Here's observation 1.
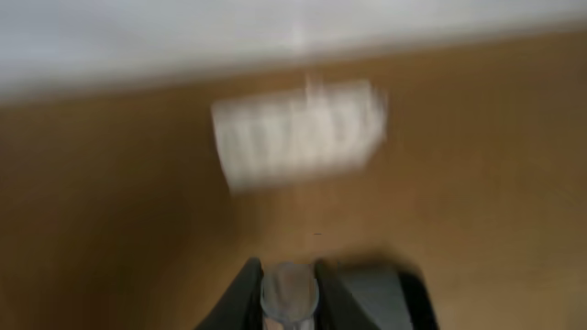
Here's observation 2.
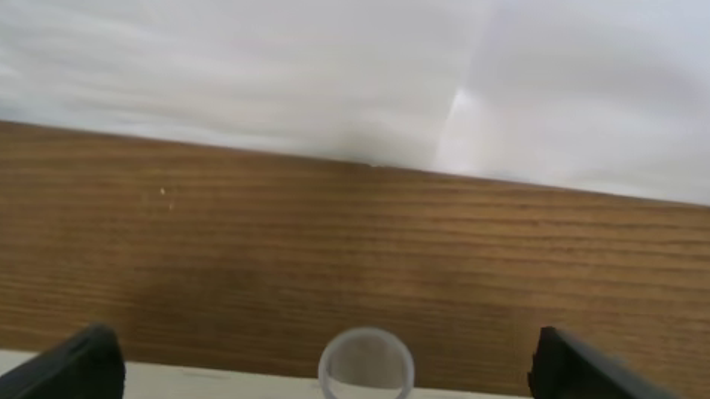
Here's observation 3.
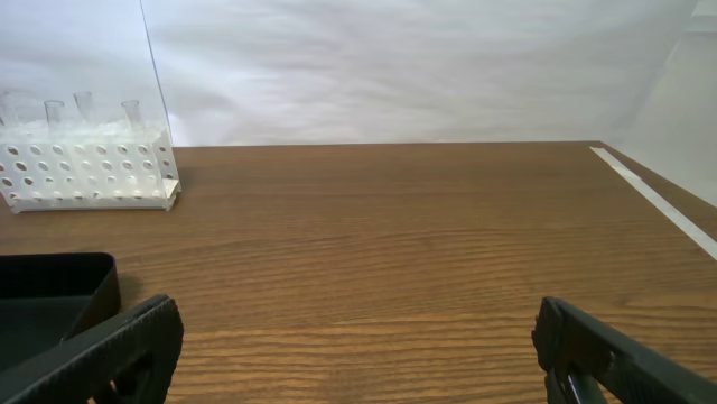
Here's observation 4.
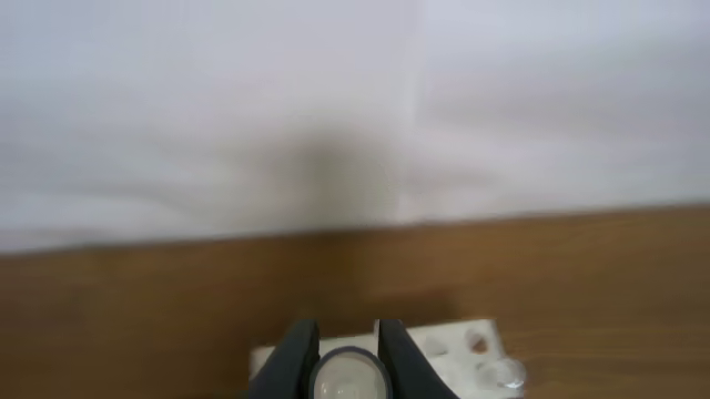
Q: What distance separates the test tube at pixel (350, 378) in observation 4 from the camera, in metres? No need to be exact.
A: 0.07 m, roughly.
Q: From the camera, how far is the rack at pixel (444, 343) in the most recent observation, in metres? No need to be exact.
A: About 0.26 m.
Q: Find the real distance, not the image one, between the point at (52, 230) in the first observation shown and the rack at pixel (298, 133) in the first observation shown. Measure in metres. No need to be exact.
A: About 0.33 m, straight-line.
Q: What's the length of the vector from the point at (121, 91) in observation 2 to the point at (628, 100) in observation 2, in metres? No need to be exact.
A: It comes to 0.26 m.
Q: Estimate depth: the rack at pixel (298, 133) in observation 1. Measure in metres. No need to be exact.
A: The camera is 0.43 m from the rack at pixel (298, 133) in observation 1.
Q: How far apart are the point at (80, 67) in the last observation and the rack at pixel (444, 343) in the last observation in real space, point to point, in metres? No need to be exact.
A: Best guess: 0.32 m.
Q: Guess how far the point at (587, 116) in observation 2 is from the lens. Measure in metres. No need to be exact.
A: About 0.25 m.
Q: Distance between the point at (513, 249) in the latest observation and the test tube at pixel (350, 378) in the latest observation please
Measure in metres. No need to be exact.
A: Looks like 0.38 m.
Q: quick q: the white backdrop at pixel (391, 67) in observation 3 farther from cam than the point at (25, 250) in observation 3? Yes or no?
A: Yes
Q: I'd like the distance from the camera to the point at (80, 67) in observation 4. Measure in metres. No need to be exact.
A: The point at (80, 67) in observation 4 sits about 0.24 m away.
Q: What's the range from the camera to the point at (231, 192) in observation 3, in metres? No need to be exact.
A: 0.48 m or so.
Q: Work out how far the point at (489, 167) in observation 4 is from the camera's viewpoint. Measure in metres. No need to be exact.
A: The camera is 0.36 m from the point at (489, 167) in observation 4.
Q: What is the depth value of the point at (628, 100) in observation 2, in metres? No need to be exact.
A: Looks like 0.24 m.
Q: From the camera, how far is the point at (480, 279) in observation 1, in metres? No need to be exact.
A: It's roughly 0.36 m from the lens.
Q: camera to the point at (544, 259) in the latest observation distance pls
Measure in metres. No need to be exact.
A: That's 0.39 m.
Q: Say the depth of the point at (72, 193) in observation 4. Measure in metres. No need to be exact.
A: The camera is 0.35 m from the point at (72, 193) in observation 4.
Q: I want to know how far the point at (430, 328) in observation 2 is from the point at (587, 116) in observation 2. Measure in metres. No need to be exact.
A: My estimate is 0.13 m.
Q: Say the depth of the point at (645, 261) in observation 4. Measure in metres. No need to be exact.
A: 0.39 m.
